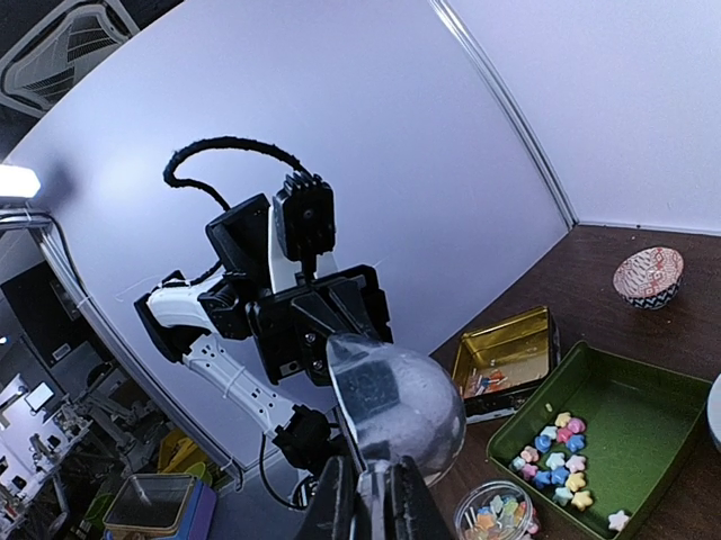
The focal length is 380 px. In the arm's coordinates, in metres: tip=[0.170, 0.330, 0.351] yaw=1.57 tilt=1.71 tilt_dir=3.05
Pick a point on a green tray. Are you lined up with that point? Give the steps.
Green tray: at (642, 410)
Going straight down, the gripper lands: below the image
Gap right in the image ≈ 0.175 m
Gap up in the image ≈ 0.220 m
Image right, in the arm's axes = (cos(yaw), sin(yaw)) = (cos(1.57), sin(1.57)) = (0.001, 1.000)
Image up, in the arm's axes = (-sin(yaw), cos(yaw)) = (-1.000, 0.001)
Move = gap right × image right + gap up × image up = 0.175 × (0.001, 1.000) + 0.220 × (-1.000, 0.001) = (-0.220, 0.175) m
Target = tip + move = (0.170, 0.330) + (-0.220, 0.175) = (-0.050, 0.505) m
Length of the move = √((-0.220)² + 0.175²) = 0.281 m
Lined up (within 0.02 m)? 0.281 ≥ 0.02, so no
